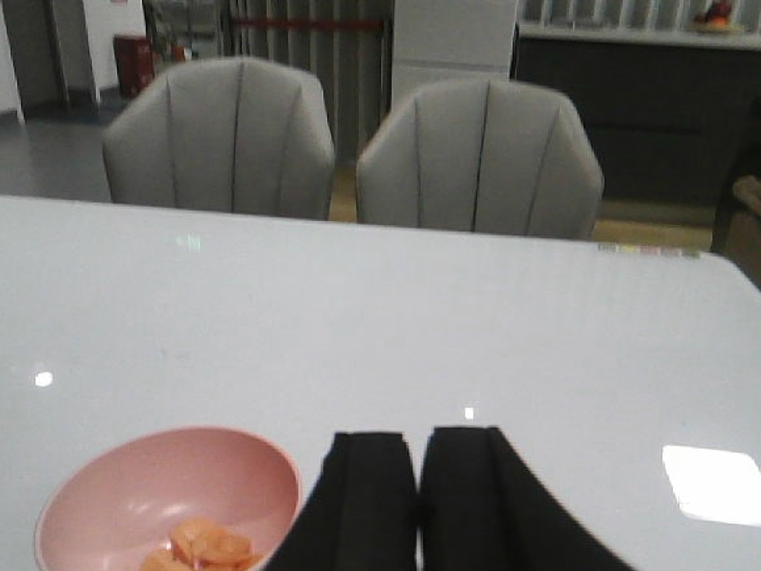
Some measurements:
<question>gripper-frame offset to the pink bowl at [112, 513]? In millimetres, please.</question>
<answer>left by 169, down by 173, forward by 206</answer>
